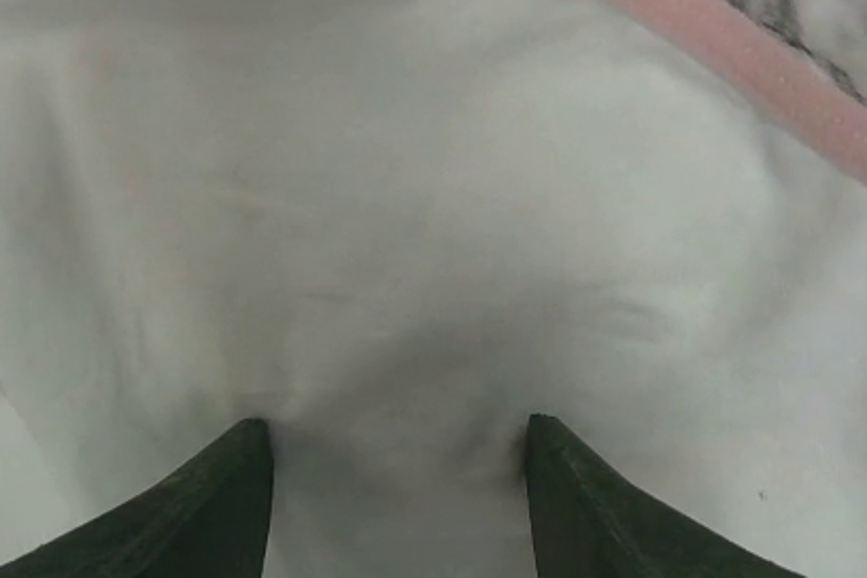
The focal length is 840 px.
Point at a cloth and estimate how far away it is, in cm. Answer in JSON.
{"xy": [292, 151], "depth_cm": 14.1}
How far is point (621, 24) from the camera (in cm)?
13.6
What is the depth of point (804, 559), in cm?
15.3
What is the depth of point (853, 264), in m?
0.143
